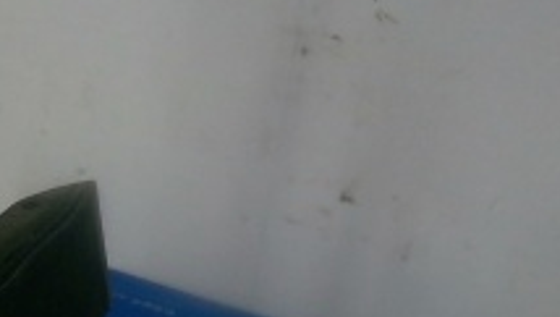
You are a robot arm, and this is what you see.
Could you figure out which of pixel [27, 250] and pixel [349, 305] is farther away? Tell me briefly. Comparing pixel [27, 250] with pixel [349, 305], the object at greater depth is pixel [349, 305].
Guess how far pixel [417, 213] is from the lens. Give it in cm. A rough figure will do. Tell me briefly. The estimated depth of pixel [417, 213] from the camera is 28 centimetres.
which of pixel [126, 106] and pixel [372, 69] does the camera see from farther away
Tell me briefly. Of pixel [126, 106] and pixel [372, 69], the one farther from the camera is pixel [126, 106].
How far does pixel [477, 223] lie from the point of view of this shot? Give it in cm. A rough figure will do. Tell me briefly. In this image, the depth of pixel [477, 223] is roughly 27 centimetres.
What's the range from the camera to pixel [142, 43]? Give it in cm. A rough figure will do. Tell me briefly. The distance from the camera to pixel [142, 43] is 31 centimetres.
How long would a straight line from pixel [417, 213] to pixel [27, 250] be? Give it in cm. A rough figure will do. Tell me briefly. distance from pixel [417, 213] to pixel [27, 250] is roughly 23 centimetres
